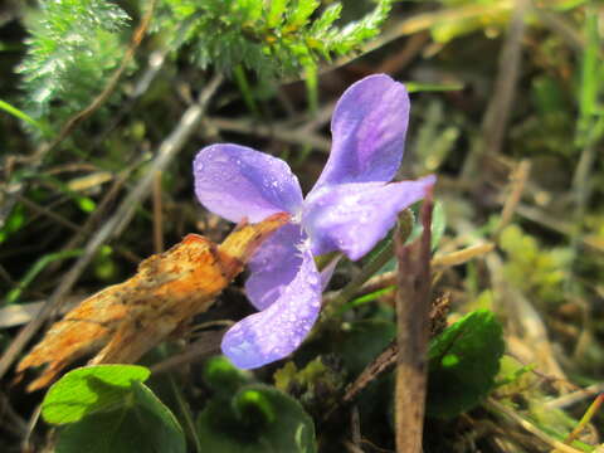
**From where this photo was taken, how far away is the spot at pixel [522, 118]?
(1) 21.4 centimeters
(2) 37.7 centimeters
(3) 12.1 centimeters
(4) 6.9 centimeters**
(3) 12.1 centimeters

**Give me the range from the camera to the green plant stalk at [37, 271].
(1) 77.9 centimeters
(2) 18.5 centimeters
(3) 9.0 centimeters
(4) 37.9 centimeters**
(3) 9.0 centimeters

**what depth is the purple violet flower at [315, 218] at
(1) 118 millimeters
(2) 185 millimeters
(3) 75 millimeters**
(3) 75 millimeters

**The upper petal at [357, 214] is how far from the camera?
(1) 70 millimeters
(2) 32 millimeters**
(1) 70 millimeters

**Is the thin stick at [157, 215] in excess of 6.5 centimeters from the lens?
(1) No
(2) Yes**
(2) Yes

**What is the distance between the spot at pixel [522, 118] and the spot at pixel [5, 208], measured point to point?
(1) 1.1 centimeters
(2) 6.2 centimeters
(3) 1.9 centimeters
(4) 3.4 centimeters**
(2) 6.2 centimeters

